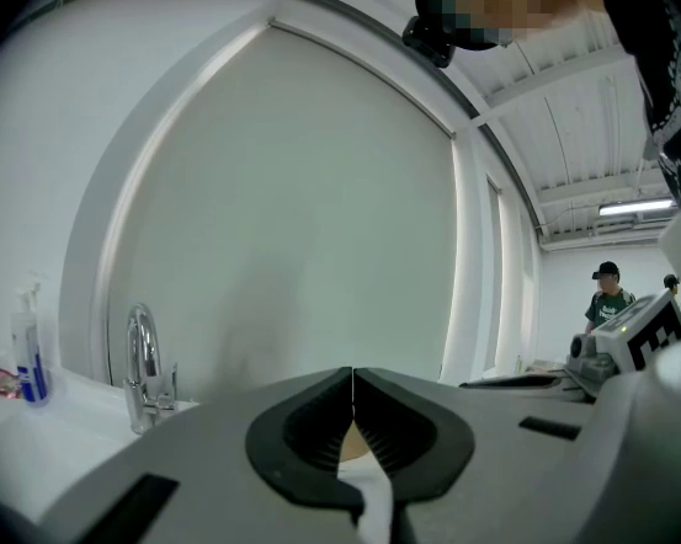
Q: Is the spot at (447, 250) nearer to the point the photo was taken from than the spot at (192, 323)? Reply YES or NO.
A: NO
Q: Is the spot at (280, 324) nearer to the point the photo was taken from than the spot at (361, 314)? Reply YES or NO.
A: YES
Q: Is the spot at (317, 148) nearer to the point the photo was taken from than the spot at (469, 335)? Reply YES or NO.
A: YES
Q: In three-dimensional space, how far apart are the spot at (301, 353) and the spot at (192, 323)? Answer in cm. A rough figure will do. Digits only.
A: 35
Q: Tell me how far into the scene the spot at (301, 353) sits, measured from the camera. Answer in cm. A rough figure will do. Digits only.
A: 60
